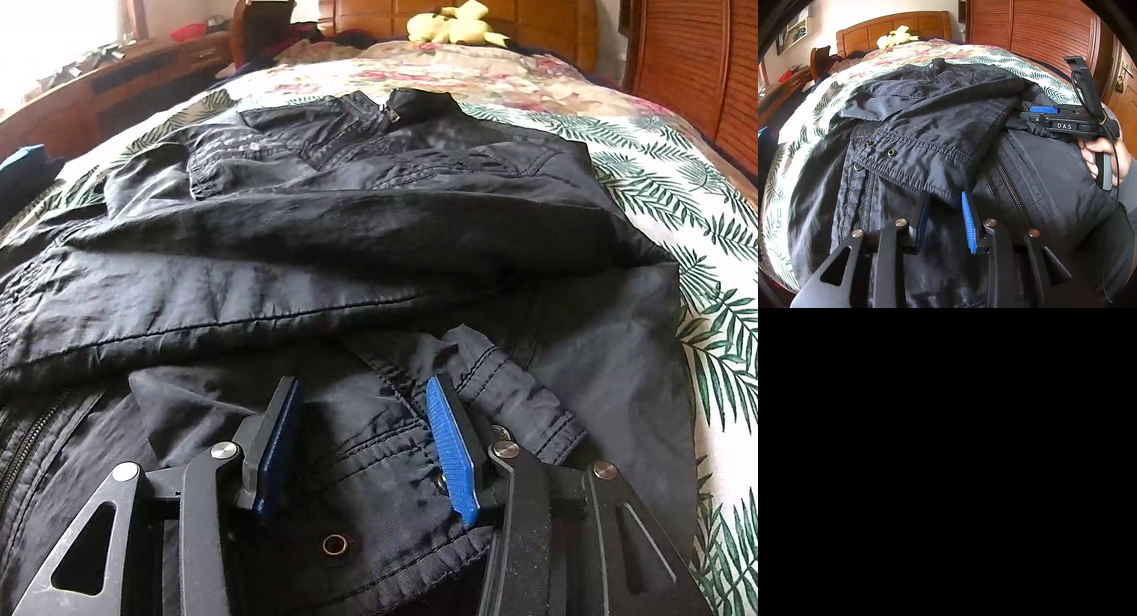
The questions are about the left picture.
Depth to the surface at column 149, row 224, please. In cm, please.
approx. 15 cm
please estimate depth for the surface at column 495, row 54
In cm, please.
approx. 104 cm
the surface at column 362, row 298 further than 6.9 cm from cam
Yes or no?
yes
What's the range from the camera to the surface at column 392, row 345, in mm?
approx. 130 mm
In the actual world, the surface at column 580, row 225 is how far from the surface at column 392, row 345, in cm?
approx. 11 cm
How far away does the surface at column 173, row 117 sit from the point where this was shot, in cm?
approx. 47 cm
